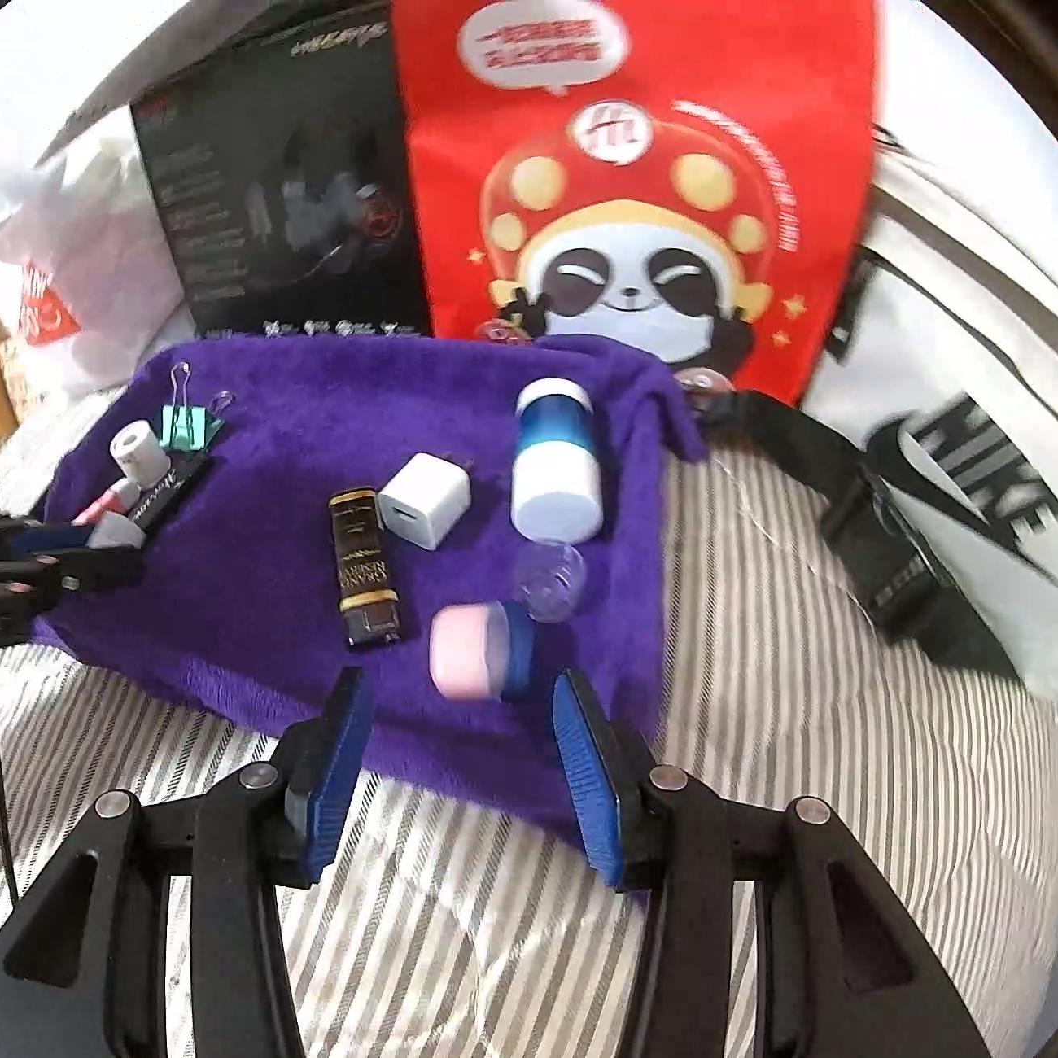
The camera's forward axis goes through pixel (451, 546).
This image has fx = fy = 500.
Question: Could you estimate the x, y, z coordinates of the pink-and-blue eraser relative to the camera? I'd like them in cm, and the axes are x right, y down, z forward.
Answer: (0.4, 3.3, 16.6)

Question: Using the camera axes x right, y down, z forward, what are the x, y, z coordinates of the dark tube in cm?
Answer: (-3.9, 0.7, 19.8)

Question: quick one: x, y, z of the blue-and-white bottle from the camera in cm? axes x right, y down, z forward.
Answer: (3.6, -3.4, 19.1)

